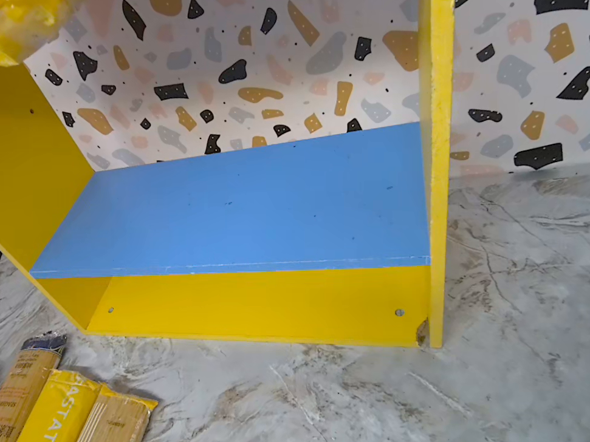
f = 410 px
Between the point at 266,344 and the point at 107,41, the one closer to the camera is the point at 266,344.
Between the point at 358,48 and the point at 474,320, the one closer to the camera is the point at 474,320.
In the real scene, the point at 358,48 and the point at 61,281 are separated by 50.8cm, point to point.
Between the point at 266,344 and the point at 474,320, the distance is 24.1cm.
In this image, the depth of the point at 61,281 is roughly 54.7cm.
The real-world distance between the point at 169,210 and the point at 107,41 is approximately 27.8cm.
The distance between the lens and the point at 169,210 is 51.5cm.
